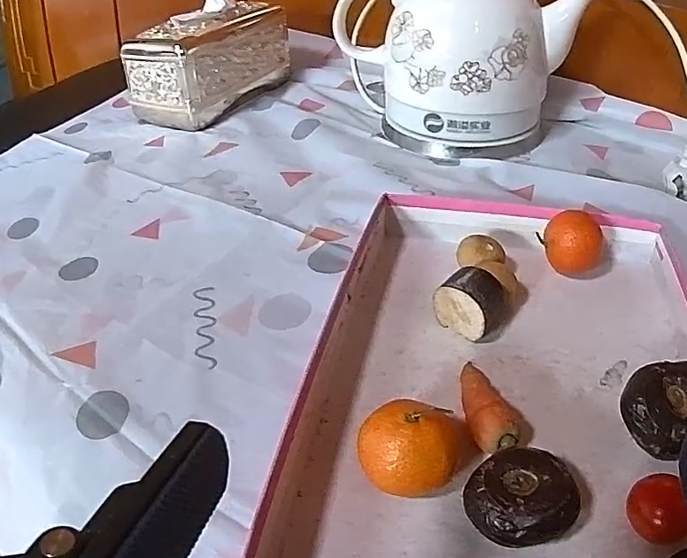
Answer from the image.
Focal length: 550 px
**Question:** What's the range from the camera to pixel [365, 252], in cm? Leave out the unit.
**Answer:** 30.7

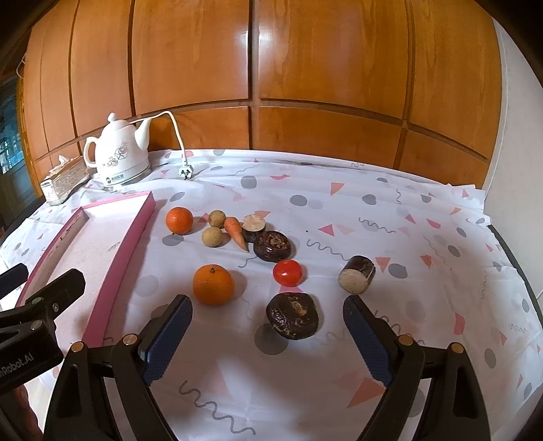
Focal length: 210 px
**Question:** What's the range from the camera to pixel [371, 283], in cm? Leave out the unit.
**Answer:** 21.8

